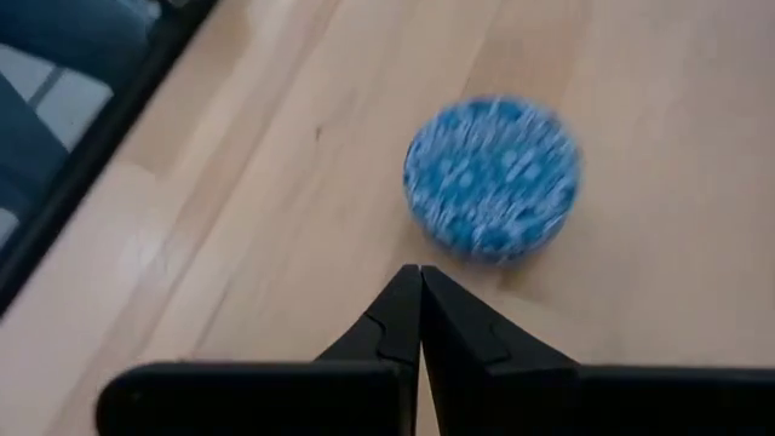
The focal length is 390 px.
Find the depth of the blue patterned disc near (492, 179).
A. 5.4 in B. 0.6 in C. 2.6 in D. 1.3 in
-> A. 5.4 in
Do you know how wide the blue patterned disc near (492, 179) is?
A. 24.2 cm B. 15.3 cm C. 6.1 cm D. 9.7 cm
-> C. 6.1 cm
